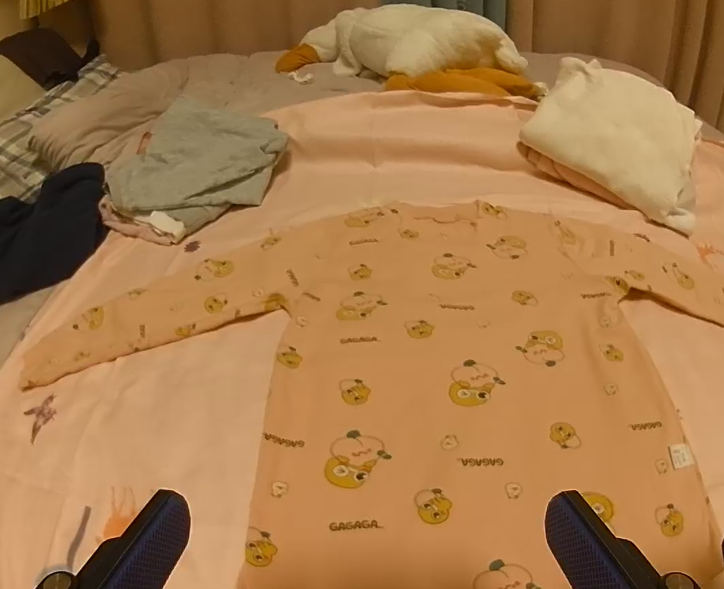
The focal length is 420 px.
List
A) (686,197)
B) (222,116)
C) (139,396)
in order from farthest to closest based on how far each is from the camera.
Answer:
(222,116), (686,197), (139,396)

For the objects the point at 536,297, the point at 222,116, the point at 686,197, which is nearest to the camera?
the point at 536,297

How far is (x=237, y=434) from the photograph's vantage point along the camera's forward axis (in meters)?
0.30

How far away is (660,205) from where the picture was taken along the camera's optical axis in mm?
474

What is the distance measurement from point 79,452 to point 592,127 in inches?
28.31

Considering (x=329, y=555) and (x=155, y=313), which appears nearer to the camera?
(x=329, y=555)

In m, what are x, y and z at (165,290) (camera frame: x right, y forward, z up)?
(-0.224, 0.450, 0.012)

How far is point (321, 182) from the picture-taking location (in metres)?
0.61

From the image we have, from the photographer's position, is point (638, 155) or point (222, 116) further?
point (222, 116)

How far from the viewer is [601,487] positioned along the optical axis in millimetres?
243

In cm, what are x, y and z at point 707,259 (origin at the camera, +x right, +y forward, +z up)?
(46.6, 43.8, 7.4)

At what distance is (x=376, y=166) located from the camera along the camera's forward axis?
63.1 cm

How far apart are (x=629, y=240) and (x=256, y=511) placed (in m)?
0.51

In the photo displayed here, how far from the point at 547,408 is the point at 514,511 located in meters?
0.09

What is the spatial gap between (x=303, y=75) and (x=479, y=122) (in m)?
0.54

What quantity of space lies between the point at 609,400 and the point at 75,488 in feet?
1.49

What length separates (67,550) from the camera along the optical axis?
223mm

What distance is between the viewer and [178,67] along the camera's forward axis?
1.03 metres

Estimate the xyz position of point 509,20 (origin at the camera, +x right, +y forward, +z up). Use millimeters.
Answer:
(425, 1030, 851)

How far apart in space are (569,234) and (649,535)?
362 millimetres

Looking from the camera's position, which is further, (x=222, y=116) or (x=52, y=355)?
(x=222, y=116)

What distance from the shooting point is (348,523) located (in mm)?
243

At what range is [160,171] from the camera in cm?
57.1
